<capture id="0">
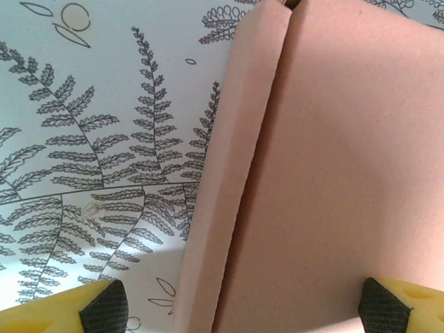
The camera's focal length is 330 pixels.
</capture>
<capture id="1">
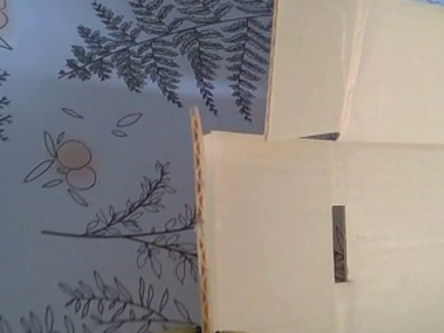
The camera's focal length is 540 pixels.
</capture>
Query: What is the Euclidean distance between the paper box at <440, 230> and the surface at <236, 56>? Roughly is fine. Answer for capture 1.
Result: Roughly 94 mm in a straight line.
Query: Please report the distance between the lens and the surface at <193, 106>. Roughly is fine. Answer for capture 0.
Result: 107 mm.
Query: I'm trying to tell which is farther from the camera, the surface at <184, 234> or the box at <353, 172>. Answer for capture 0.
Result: The surface at <184, 234> lies farther out.
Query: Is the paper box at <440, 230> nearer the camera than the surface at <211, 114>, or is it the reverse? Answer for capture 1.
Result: Looks like the paper box at <440, 230>.
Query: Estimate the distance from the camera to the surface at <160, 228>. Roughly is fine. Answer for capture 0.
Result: About 116 mm.
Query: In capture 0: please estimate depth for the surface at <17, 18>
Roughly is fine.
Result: Looks like 92 mm.
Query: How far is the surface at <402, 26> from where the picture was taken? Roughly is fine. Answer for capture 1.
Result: Its depth is about 139 mm.
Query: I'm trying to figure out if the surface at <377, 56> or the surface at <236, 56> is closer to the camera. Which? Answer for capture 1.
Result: The surface at <377, 56> is nearer.
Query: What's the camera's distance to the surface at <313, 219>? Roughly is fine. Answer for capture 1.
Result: Roughly 133 mm.
